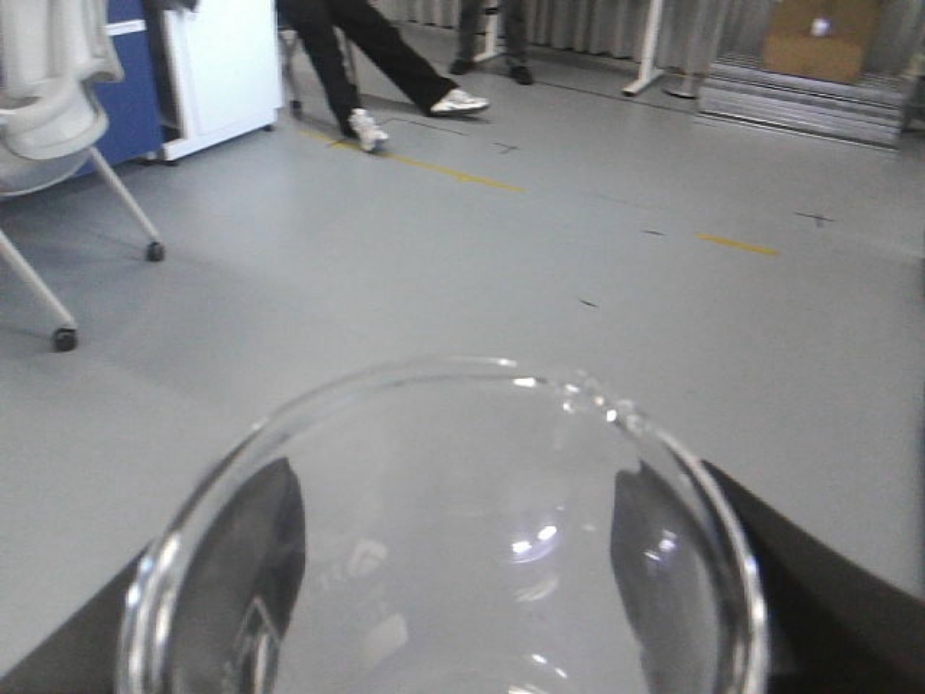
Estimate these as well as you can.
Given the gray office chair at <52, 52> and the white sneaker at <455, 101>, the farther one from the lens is the white sneaker.
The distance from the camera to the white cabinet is 285 centimetres.
